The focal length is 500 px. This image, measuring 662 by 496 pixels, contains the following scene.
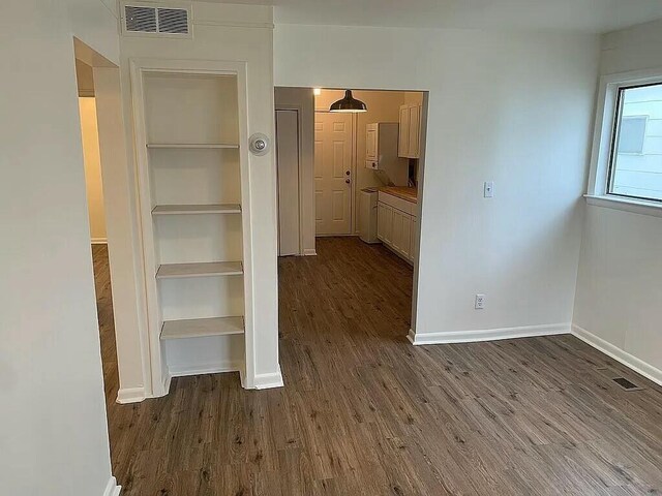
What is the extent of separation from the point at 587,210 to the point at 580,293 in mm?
710

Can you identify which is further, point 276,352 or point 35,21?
point 276,352

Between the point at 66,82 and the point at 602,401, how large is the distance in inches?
134

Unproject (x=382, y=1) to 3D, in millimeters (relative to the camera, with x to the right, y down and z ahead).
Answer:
(288, -1388, 2793)

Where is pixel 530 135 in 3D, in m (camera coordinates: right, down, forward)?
(1.54, -0.87, 3.85)

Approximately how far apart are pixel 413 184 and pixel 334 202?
4.71 feet

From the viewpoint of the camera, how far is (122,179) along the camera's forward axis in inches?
113

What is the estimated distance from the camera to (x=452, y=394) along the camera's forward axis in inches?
128

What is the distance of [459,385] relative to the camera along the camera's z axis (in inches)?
133

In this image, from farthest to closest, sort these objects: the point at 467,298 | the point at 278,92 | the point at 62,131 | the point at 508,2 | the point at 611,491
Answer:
the point at 278,92
the point at 467,298
the point at 508,2
the point at 611,491
the point at 62,131

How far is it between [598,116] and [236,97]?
2.79 m

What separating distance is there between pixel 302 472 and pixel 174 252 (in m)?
1.65

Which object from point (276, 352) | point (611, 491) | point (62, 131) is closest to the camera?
point (62, 131)

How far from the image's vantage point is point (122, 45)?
9.09ft

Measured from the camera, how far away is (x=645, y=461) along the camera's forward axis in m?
2.57

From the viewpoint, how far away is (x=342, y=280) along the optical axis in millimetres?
5863

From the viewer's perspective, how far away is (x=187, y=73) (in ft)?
9.50

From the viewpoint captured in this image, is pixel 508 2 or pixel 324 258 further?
pixel 324 258

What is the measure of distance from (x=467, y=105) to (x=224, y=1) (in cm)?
188

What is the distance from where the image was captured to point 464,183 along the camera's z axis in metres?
3.83

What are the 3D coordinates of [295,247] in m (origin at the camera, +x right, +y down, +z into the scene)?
(-0.51, -0.01, 7.13)

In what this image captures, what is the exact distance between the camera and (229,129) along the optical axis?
125 inches

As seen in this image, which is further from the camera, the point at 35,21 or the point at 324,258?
the point at 324,258
